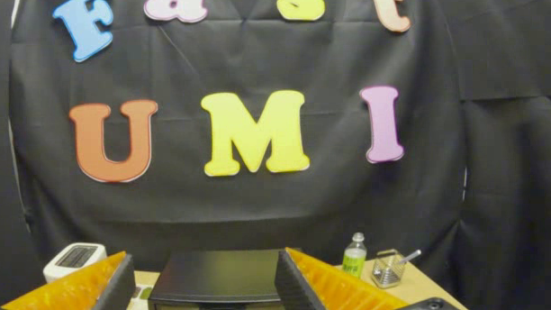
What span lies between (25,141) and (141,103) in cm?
48.8

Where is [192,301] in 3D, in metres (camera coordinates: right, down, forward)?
(-0.134, 0.309, 0.450)

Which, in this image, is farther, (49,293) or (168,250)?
(168,250)

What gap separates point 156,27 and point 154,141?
1.536 ft

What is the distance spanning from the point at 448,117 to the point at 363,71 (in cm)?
47.2

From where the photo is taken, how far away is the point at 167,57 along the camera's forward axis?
88.0 cm

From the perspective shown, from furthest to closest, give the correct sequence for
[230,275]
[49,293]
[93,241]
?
[93,241], [230,275], [49,293]

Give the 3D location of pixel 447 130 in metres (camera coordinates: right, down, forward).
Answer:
(0.756, -0.107, 1.085)

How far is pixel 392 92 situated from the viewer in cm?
102.7

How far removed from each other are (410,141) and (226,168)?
71.9cm

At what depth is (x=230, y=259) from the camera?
0.63 m

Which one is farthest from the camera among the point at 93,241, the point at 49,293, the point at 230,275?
the point at 93,241

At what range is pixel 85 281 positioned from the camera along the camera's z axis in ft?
0.32

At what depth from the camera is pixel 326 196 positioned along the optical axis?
997 mm

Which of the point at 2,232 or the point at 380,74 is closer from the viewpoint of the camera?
the point at 2,232

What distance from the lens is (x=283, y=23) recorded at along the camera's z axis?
0.94 meters

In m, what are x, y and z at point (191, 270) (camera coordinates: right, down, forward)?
(-0.166, 0.288, 0.557)

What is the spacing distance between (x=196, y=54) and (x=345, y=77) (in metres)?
0.53

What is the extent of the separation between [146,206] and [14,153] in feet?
1.93

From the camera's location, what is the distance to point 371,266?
0.89 meters

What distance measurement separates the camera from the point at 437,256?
112.3cm

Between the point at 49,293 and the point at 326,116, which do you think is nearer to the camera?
the point at 49,293

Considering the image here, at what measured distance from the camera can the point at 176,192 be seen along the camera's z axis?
911mm
